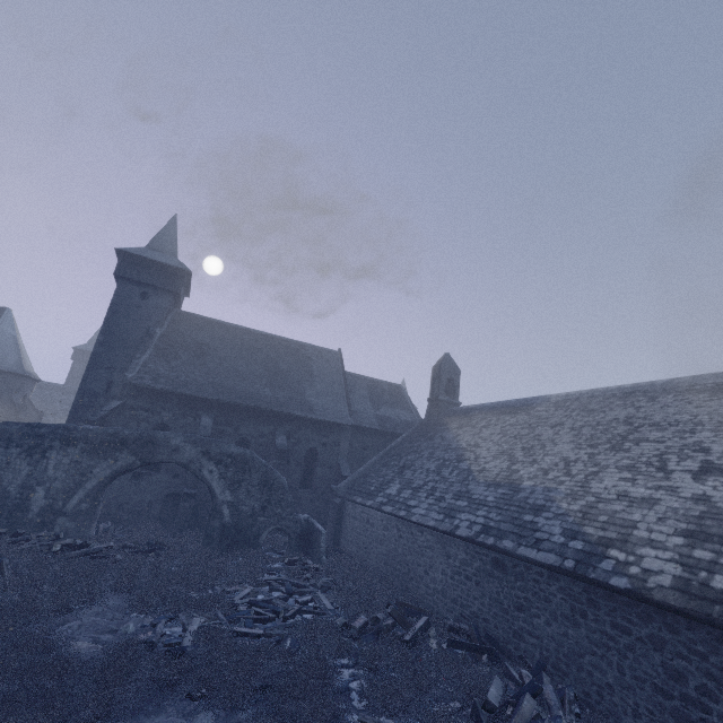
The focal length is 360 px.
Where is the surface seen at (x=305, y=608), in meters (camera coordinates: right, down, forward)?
(-1.72, 7.59, 11.12)

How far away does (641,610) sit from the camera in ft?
23.5

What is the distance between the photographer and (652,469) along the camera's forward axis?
32.2ft

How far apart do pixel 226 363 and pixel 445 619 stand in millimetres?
18415

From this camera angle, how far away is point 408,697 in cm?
704

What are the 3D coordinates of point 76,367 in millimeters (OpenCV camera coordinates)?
(-40538, 883, 51375)

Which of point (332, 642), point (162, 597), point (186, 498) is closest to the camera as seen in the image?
point (332, 642)

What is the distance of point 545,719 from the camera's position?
21.6ft

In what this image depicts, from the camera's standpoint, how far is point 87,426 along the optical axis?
1544 cm

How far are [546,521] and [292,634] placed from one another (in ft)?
24.3

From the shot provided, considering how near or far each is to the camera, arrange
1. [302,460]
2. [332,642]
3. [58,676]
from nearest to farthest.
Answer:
[58,676] → [332,642] → [302,460]

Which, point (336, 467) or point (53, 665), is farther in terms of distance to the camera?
point (336, 467)

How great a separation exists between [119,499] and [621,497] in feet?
69.5

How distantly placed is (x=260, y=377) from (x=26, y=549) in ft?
44.7

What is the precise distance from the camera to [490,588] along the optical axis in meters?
10.4

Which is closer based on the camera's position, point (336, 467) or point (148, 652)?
point (148, 652)

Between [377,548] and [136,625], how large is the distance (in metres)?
9.78

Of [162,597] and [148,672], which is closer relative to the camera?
[148,672]

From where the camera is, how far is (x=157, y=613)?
30.9ft

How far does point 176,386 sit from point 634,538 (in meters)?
20.5

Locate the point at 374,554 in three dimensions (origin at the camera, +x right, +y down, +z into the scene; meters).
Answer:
(0.59, 8.71, 16.34)

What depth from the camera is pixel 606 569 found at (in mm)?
7902

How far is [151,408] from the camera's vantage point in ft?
64.3
